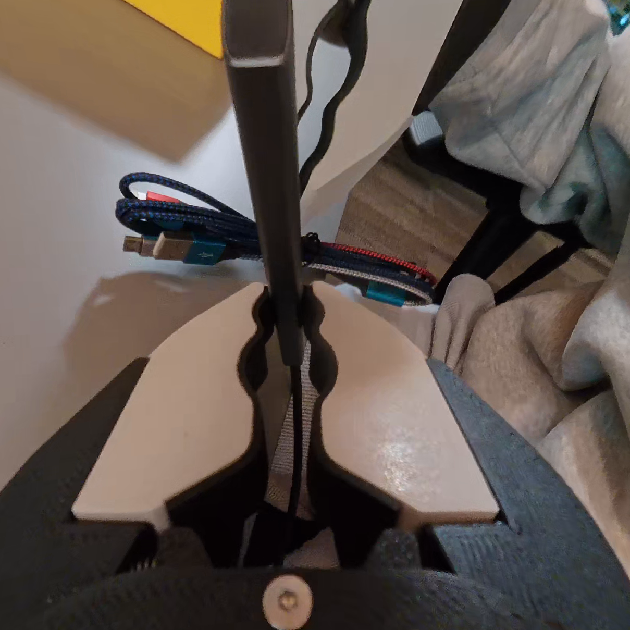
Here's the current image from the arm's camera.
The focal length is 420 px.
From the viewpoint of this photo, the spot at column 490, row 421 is 8 centimetres away.
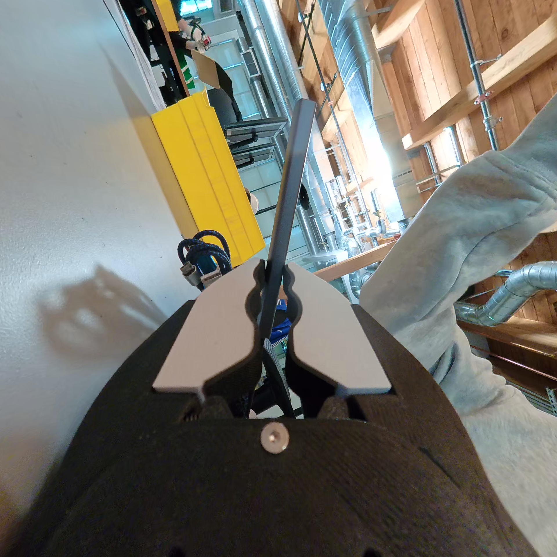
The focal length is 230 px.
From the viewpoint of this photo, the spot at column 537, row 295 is 248 centimetres away.
